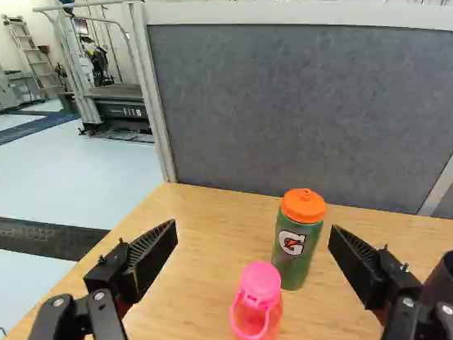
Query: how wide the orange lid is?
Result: 6.9 centimeters
